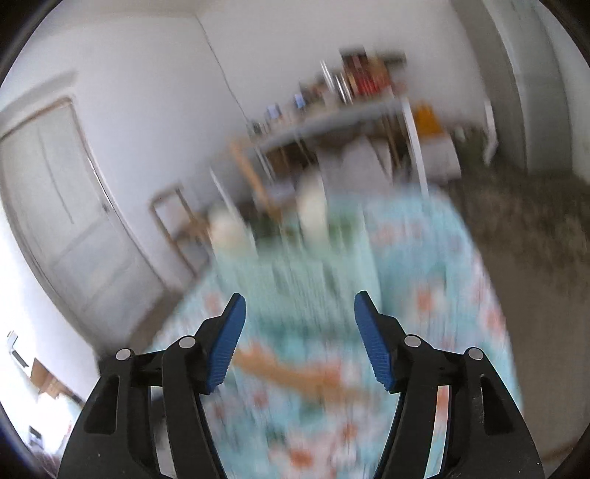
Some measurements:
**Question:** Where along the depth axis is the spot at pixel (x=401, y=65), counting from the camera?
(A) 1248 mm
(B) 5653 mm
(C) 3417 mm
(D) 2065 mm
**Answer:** A

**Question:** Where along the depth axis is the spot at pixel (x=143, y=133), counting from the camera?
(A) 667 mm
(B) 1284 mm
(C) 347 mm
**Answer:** B

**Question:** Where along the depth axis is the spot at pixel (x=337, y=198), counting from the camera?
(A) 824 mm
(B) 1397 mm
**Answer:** B

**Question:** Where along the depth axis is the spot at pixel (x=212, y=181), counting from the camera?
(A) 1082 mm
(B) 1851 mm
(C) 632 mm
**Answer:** B

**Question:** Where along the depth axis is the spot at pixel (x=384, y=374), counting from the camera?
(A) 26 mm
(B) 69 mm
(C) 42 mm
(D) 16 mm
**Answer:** B

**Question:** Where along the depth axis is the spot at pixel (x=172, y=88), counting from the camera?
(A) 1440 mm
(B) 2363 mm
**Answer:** A

